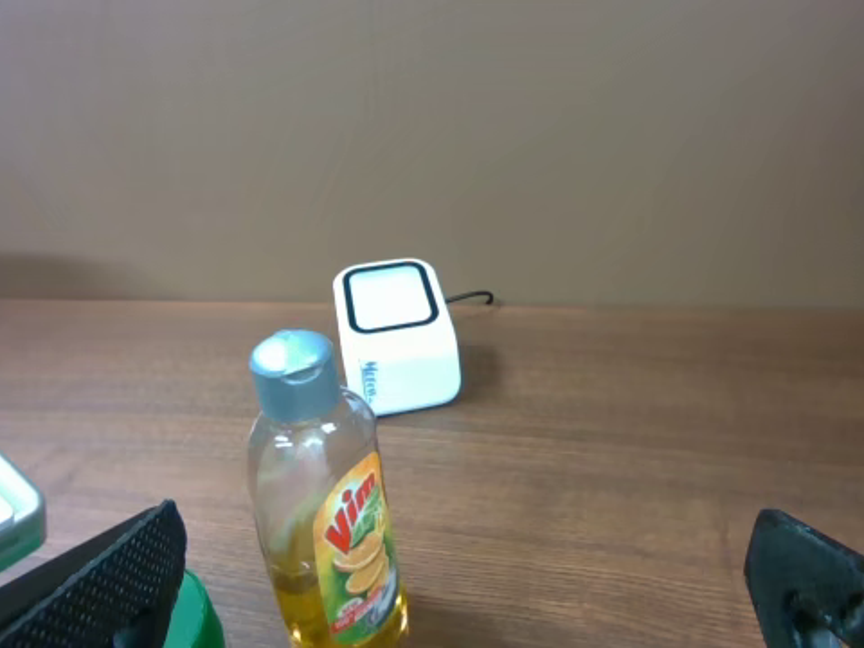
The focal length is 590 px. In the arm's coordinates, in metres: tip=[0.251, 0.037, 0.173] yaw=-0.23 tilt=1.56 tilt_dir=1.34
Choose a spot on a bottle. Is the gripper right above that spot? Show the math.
Bottle: at (314, 450)
Spot straight below the gripper: below the picture
Error right in the picture ≈ -0.065 m
Error up in the picture ≈ 0.113 m
Picture right, in the arm's axes = (cos(yaw), sin(yaw)) = (cos(-0.23), sin(-0.23)) = (0.974, -0.228)
Picture up, in the arm's axes = (-sin(yaw), cos(yaw)) = (0.228, 0.974)
Move = error right × picture right + error up × picture up = -0.065 × (0.974, -0.228) + 0.113 × (0.228, 0.974) = (-0.038, 0.125) m
New position = tip + move = (0.251, 0.037) + (-0.038, 0.125) = (0.213, 0.162) m
Distance to move = √((-0.038)² + 0.125²) = 0.131 m
Lined up (within 0.02 m)? 0.131 ≥ 0.02, so no
